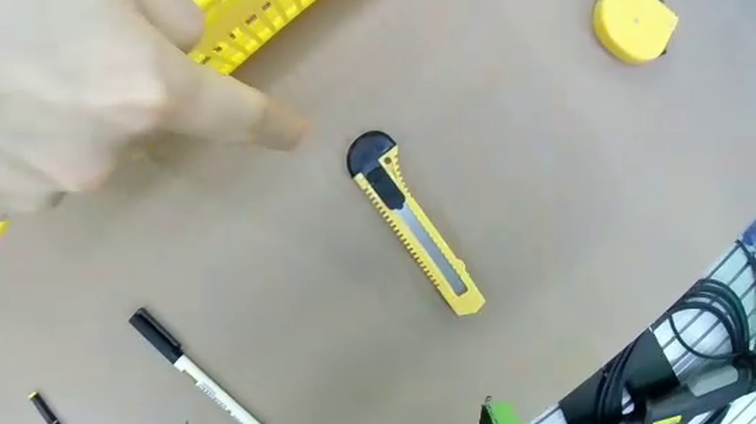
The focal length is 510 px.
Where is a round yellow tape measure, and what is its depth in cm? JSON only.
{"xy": [634, 17], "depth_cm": 27.9}
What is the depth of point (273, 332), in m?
0.39
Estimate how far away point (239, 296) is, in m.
0.39
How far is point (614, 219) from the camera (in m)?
0.33
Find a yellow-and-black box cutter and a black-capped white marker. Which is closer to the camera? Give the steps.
Yellow-and-black box cutter: pixel (416, 221), depth ≈ 35.0 cm
Black-capped white marker: pixel (193, 371), depth ≈ 39.7 cm
Depths: 35.0 < 39.7
Closer to the camera: yellow-and-black box cutter
